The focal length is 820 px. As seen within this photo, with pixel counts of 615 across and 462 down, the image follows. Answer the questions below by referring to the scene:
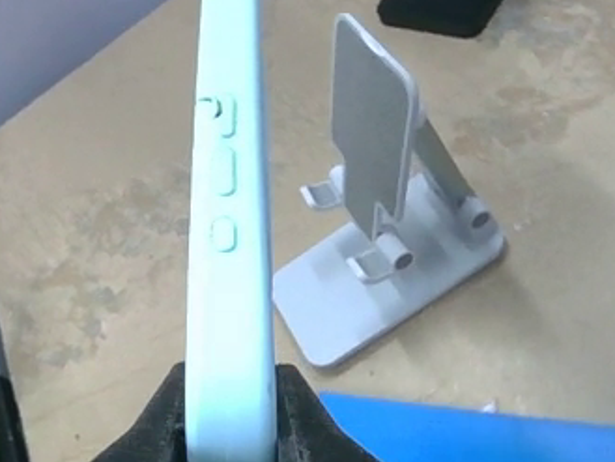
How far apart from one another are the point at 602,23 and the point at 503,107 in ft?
0.22

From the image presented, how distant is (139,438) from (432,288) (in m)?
0.29

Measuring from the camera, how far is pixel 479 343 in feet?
1.21

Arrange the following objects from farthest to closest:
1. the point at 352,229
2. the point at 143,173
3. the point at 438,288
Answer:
the point at 143,173, the point at 352,229, the point at 438,288

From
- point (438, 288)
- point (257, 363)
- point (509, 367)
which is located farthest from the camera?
point (438, 288)

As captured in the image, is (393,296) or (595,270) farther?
(393,296)

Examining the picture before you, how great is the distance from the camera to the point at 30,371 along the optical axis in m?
0.47

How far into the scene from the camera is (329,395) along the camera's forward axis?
364mm

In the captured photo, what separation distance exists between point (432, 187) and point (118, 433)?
0.680ft

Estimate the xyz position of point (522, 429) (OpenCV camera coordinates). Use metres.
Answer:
(0.085, 0.079, 0.323)

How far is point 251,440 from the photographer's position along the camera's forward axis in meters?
0.10

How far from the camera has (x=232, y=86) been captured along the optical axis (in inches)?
5.72

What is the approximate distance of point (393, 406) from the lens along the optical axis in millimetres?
348

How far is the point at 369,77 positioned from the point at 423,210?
10.3 cm

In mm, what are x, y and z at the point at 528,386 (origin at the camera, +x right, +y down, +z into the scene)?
(94, 67, 350)

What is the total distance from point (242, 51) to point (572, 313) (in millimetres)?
254

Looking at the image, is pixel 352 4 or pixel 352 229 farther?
pixel 352 4

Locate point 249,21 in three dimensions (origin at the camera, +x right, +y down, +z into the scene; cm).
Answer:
(-1.1, -4.0, 15.8)

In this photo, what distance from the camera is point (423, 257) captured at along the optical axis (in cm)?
39.4

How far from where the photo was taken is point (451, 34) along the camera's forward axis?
0.48 meters

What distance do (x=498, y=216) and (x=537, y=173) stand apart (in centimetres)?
2.9

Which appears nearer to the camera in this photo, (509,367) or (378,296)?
(509,367)

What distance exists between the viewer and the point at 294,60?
0.52 meters
